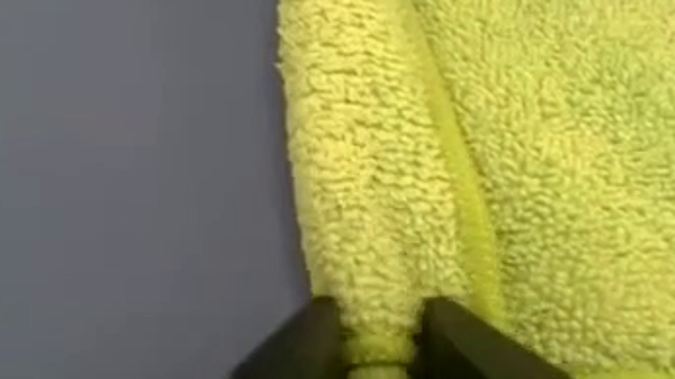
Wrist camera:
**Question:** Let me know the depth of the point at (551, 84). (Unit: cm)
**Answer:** Roughly 13.4 cm from the viewpoint.

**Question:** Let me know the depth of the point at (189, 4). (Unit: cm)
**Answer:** Roughly 14.7 cm from the viewpoint.

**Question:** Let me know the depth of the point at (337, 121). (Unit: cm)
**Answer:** Roughly 11.9 cm from the viewpoint.

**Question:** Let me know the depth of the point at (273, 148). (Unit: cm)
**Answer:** Roughly 13.0 cm from the viewpoint.

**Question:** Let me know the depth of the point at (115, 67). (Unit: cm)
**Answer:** Roughly 13.8 cm from the viewpoint.

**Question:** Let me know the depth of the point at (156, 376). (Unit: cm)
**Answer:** Roughly 10.6 cm from the viewpoint.

